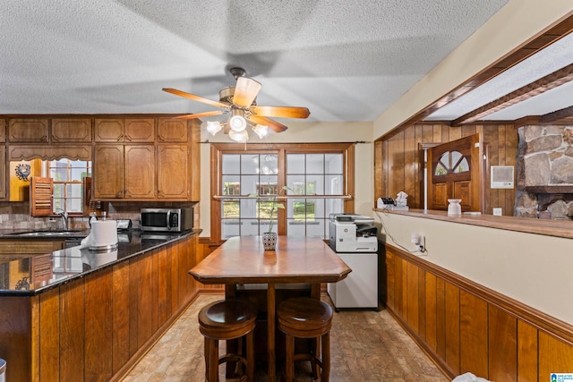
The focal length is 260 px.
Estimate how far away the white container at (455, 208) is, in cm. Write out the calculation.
Edges: (454, 198), (454, 216)
True span: about 14.3 cm
Apparent span = 216 - 198 = 18 px
Distance = focal length * true span / apparent span = 260 * 14.3 / 18 = 206.6 cm
